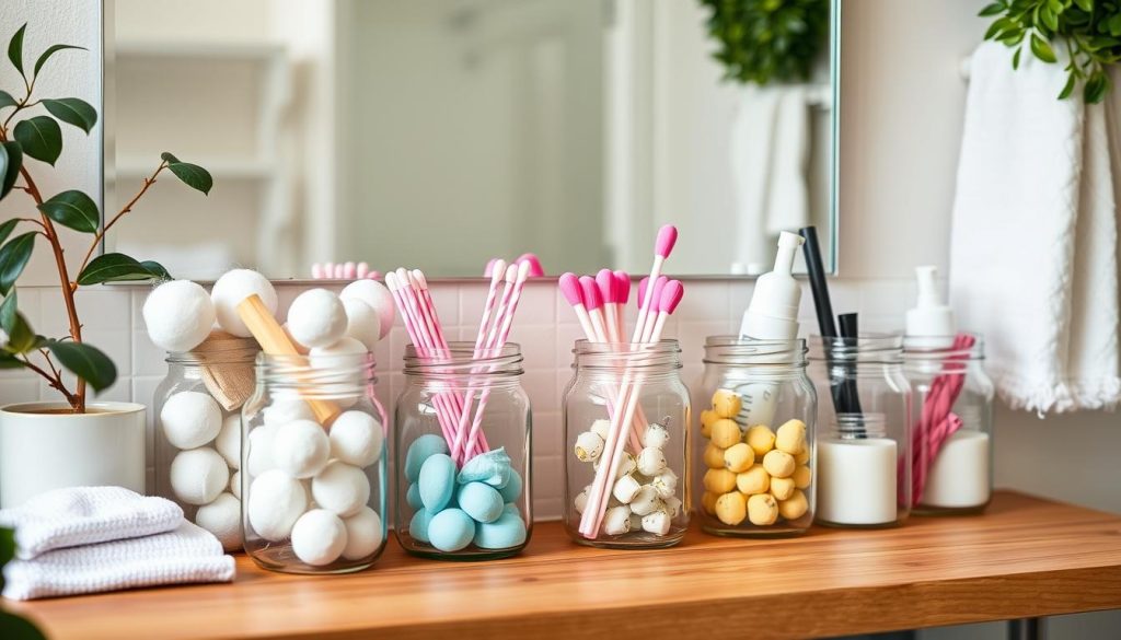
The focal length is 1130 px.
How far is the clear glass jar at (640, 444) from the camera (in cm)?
104.6
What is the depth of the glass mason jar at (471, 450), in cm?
100.7
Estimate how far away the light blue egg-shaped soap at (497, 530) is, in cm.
99.1
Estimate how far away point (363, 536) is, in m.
0.937
